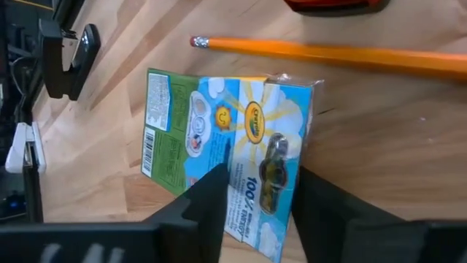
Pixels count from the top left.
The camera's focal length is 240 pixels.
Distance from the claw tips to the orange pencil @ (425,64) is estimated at 74 millimeters.
